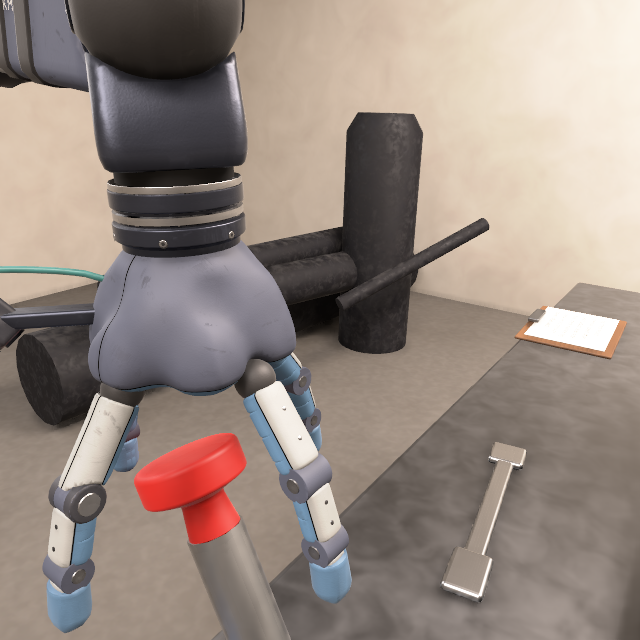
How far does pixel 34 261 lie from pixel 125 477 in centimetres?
264.6

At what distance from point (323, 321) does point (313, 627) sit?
3.35 m

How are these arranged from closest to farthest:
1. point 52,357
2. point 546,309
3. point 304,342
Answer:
point 546,309 → point 52,357 → point 304,342

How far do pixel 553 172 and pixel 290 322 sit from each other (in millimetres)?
4160

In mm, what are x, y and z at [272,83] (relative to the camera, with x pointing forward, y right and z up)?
(5087, -413, 2058)

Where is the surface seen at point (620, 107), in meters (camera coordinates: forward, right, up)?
(3.657, 1.879, 1.329)

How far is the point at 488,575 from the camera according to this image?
0.76 meters

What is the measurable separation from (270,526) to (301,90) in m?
3.90

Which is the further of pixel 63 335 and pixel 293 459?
pixel 63 335

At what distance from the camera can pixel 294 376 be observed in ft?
1.14

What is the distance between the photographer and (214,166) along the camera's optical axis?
239 millimetres

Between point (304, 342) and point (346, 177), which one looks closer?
point (346, 177)

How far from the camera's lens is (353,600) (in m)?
0.73

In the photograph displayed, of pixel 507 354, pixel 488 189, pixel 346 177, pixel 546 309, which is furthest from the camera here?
pixel 488 189

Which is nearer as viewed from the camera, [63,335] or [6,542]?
[6,542]

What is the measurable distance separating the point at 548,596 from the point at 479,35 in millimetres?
4083

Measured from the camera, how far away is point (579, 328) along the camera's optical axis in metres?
1.62

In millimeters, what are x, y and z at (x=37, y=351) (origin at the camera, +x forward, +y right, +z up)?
(2610, -1261, -141)

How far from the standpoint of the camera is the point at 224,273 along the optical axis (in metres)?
0.26

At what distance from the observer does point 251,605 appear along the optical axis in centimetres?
34.8

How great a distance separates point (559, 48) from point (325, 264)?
212.2 centimetres

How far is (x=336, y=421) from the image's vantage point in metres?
2.83

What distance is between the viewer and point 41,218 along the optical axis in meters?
4.34
